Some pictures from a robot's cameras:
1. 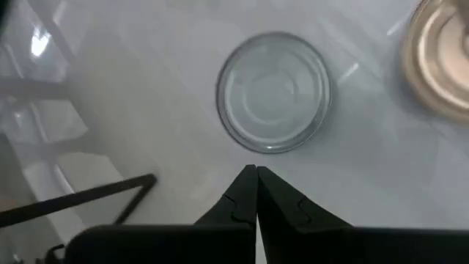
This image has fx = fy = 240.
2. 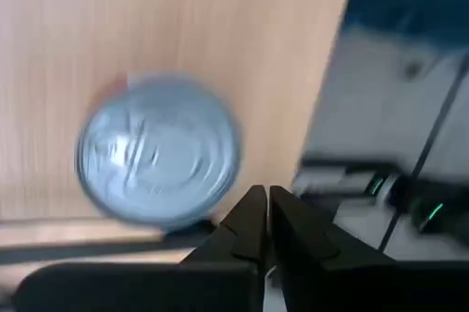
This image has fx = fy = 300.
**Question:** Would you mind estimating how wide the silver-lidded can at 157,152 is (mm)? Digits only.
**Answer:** 81

